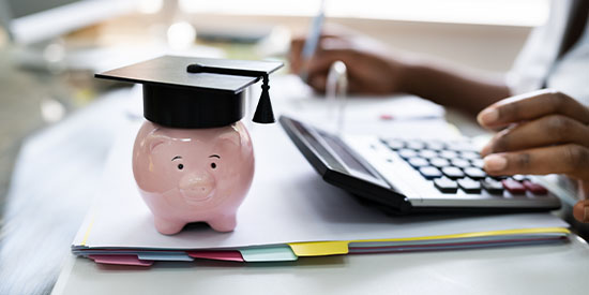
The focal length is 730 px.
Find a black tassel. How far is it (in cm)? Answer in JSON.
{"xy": [265, 106], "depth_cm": 42.7}
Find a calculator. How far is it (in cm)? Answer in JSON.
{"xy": [414, 174], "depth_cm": 50.2}
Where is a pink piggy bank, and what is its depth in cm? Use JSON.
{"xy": [193, 174], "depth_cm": 41.2}
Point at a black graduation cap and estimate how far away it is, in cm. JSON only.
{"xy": [198, 90], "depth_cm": 39.0}
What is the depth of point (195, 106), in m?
0.408
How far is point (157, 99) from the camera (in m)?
0.411
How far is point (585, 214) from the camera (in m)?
0.465
